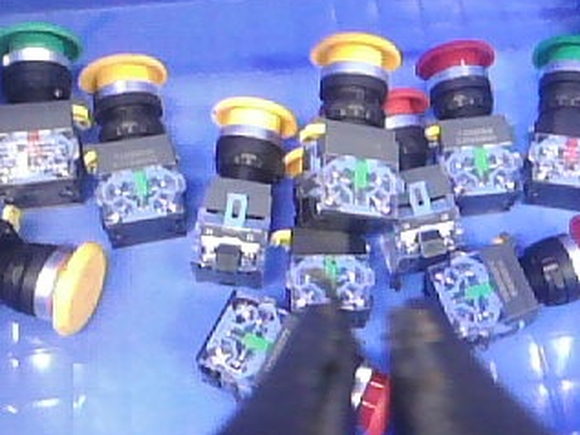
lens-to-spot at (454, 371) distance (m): 0.10
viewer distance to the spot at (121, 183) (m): 0.38
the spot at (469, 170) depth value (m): 0.39
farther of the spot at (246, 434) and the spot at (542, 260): spot at (542, 260)
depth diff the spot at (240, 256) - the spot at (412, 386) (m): 0.27
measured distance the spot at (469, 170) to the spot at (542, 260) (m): 0.05
